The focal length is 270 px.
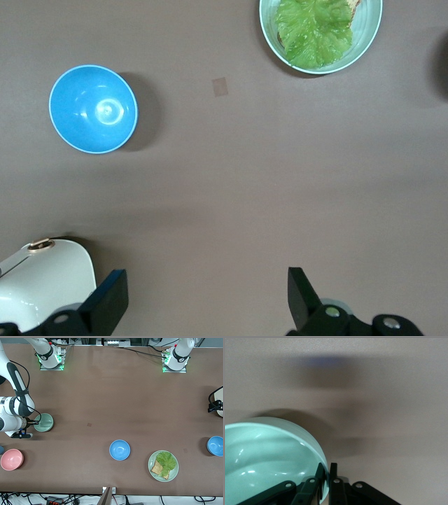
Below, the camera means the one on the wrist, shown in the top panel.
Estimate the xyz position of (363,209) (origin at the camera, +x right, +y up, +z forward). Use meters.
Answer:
(0.263, -0.074, 0.517)

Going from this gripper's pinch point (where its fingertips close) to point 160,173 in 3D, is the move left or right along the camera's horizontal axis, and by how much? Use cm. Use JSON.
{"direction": "left", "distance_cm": 10.9}

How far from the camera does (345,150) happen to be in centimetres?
49.5

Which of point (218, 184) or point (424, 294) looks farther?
point (424, 294)

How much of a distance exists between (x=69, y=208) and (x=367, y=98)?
0.576 m

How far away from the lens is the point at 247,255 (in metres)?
0.526

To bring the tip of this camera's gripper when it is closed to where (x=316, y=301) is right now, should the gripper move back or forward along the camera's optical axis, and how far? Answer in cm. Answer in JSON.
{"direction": "back", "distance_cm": 5.0}

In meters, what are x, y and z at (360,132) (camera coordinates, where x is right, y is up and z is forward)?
(0.244, 0.070, 0.490)

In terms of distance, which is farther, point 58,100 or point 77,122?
point 77,122

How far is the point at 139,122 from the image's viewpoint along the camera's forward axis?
474mm

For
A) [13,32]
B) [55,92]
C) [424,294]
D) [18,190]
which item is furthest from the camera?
[424,294]

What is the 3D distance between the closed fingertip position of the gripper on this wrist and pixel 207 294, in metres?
0.418

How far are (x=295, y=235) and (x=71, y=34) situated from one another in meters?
0.529

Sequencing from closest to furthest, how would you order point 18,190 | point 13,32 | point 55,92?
point 55,92 < point 13,32 < point 18,190

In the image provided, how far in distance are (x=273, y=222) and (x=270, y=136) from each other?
16.3cm

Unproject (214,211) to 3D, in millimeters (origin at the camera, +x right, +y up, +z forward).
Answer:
(-23, -76, 507)

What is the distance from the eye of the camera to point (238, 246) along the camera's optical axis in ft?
1.713

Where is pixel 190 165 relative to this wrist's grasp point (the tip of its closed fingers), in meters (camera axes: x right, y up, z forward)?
(-0.053, 0.072, 0.326)

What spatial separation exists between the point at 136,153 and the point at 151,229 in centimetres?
14.6

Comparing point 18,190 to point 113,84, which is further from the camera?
point 18,190

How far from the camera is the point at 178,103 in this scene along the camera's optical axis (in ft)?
1.542

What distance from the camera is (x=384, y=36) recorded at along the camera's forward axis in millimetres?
461

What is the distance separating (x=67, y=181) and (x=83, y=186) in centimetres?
2.8

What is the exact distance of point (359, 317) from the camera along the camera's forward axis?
56.1cm

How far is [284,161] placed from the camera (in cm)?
49.5

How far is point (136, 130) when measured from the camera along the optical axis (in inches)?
18.78

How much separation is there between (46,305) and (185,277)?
9.05 inches
